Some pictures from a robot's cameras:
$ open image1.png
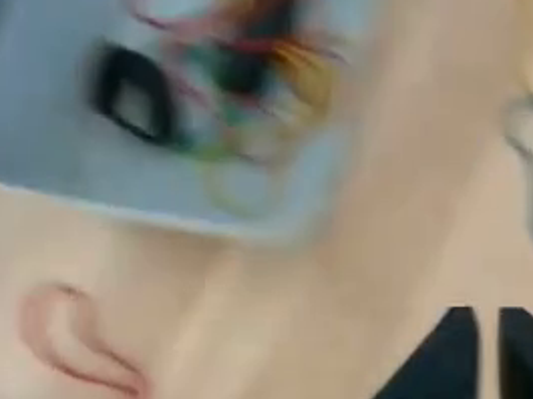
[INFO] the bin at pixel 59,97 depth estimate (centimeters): 32.5
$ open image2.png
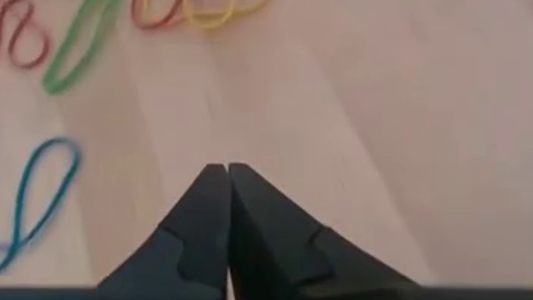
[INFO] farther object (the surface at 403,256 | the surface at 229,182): surface at 403,256
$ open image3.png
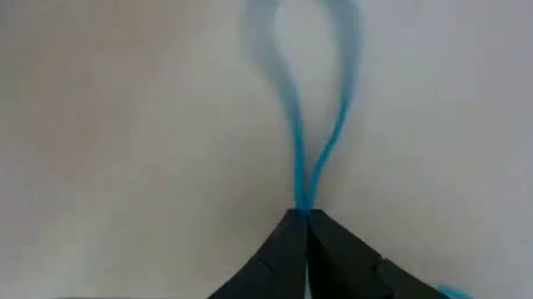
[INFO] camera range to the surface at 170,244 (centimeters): 10.5
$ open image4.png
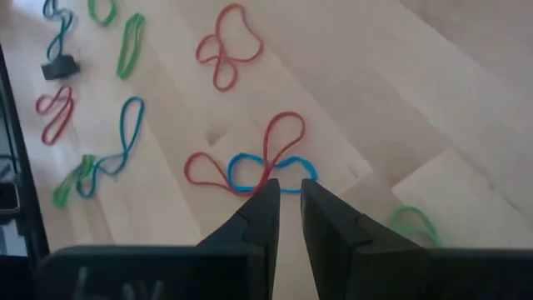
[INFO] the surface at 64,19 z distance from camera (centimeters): 38.3
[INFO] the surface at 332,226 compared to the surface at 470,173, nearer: surface at 332,226
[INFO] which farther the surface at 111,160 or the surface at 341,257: surface at 111,160
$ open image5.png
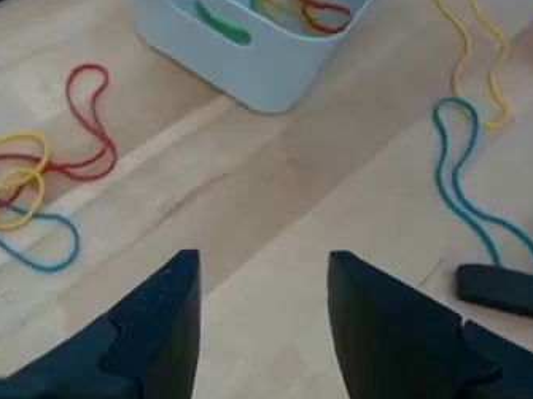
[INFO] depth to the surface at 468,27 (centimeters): 42.1
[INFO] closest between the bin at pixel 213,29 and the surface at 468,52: bin at pixel 213,29
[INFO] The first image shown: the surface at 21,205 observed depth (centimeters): 34.8
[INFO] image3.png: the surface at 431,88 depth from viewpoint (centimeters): 10.9
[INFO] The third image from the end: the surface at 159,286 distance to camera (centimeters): 10.4
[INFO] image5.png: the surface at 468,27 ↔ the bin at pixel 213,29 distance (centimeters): 22.8
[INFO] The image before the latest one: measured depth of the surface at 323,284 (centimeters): 8.2
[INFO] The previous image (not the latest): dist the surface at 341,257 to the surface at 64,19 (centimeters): 48.9
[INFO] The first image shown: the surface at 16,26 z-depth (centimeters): 29.0
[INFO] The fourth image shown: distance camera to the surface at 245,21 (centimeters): 25.3
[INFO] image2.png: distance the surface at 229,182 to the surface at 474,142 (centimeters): 15.9
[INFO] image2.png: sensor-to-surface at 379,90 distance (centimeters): 23.9
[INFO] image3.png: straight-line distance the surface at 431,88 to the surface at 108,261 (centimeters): 10.8
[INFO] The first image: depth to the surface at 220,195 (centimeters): 32.9
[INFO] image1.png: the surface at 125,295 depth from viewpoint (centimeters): 32.7
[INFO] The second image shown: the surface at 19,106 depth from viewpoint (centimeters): 27.6
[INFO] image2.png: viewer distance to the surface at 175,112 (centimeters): 25.5
